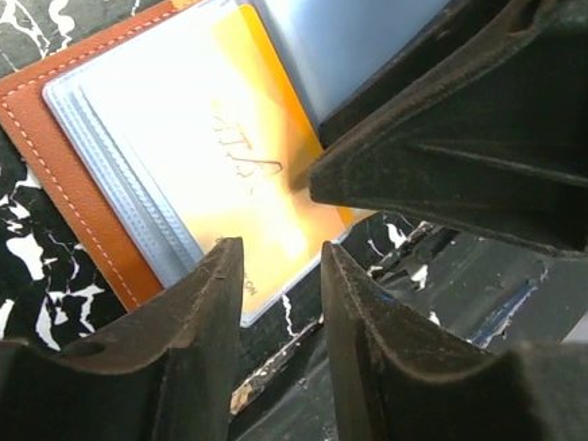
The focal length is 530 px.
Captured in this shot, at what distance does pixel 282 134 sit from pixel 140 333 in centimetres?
10.2

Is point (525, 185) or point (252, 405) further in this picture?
point (252, 405)

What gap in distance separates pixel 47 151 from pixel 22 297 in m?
0.044

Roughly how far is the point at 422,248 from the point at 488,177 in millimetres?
104

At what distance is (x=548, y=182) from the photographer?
14.3cm

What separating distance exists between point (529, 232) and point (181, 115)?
10.3cm

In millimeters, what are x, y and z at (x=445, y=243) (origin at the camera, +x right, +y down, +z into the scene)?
(73, 11, 257)

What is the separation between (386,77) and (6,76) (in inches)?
4.34

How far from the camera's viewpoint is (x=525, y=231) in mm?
145

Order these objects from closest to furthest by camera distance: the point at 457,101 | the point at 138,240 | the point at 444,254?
1. the point at 457,101
2. the point at 138,240
3. the point at 444,254

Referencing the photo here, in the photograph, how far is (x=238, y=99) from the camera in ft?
0.525

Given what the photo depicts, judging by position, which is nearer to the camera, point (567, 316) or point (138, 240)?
point (138, 240)

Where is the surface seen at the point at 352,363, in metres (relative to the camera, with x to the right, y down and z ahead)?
(0.009, 0.021, 0.080)

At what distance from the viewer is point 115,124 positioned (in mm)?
143

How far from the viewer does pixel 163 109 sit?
0.149 m

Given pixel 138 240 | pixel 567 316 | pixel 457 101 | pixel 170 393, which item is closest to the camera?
pixel 170 393

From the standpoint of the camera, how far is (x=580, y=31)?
0.111m

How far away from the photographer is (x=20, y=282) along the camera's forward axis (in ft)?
0.494

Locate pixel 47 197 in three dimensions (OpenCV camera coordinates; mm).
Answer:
(-70, -7, 149)

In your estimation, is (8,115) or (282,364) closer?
(8,115)

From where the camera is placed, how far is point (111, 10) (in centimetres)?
14.8

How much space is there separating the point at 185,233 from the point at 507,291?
0.199 metres

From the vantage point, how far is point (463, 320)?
27.2 cm
